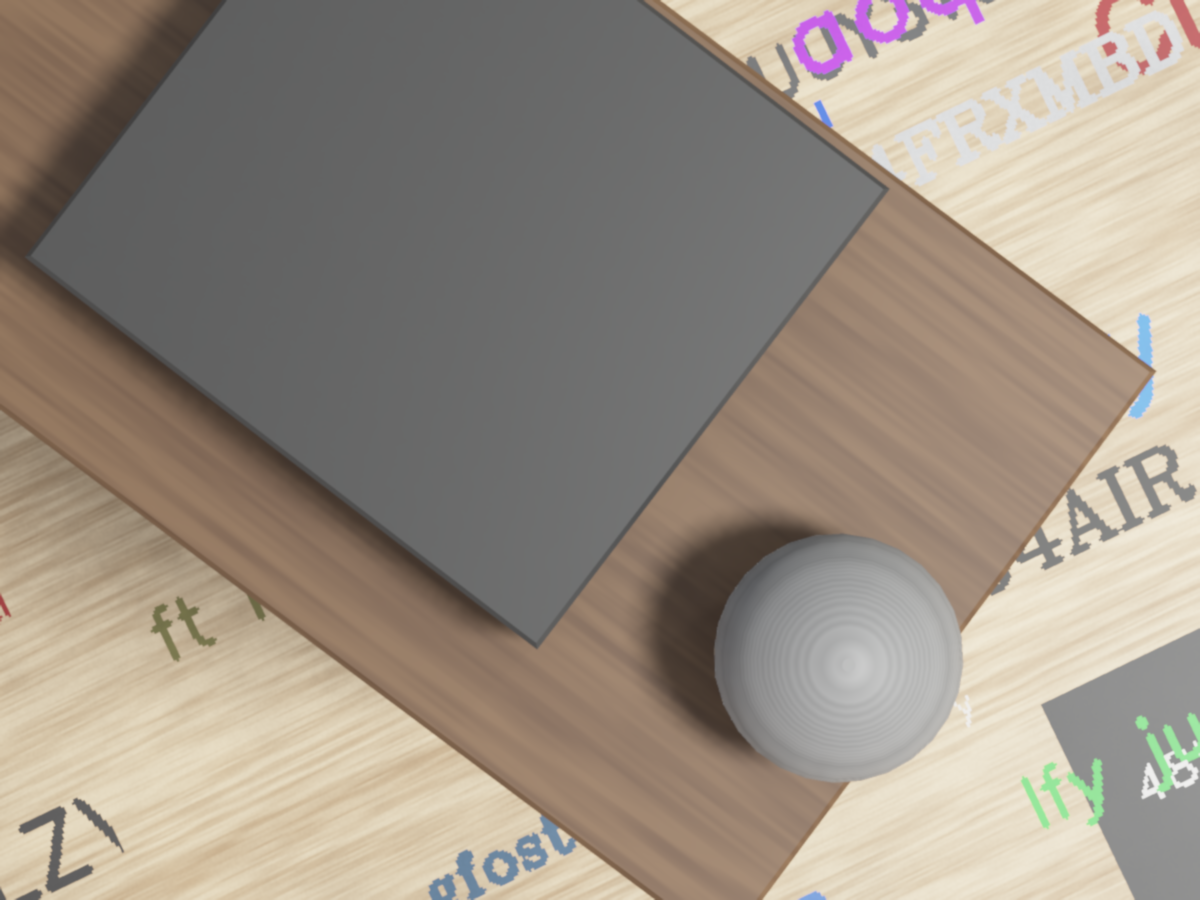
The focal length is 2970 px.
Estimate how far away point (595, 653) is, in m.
0.497
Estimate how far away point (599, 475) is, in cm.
47.1
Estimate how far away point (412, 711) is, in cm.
49.7
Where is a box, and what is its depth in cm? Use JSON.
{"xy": [463, 260], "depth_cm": 47.2}
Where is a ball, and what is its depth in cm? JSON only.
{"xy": [838, 657], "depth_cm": 45.7}
